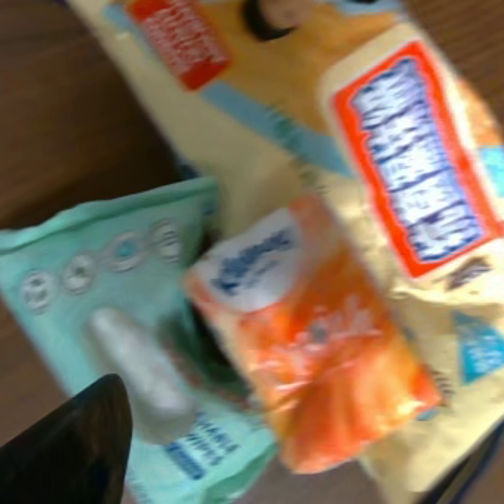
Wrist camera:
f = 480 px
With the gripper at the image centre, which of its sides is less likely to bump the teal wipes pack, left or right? right
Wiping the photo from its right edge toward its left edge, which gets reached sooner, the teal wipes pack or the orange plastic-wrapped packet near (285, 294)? the orange plastic-wrapped packet
